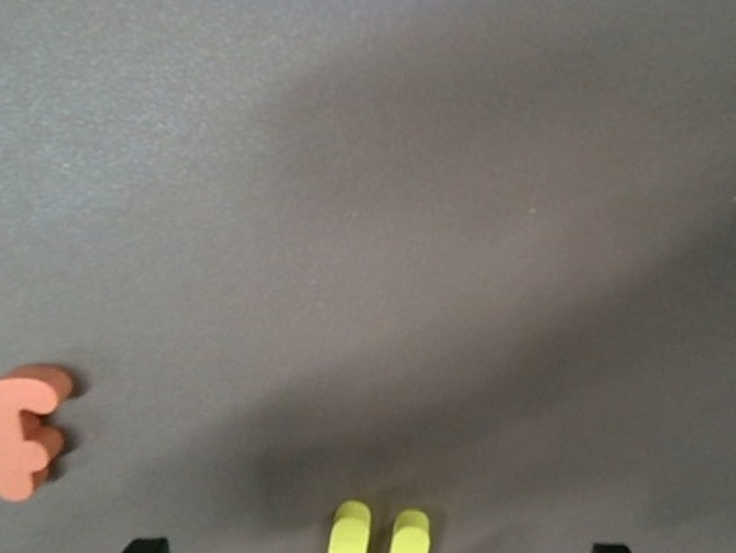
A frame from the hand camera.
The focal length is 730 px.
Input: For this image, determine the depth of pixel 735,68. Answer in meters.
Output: About 0.14 m
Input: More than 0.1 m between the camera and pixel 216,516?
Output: Yes
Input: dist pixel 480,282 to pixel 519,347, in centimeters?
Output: About 2 cm
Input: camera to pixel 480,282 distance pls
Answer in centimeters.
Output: About 16 cm
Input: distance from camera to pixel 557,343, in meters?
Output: About 0.16 m
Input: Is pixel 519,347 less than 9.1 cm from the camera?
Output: No
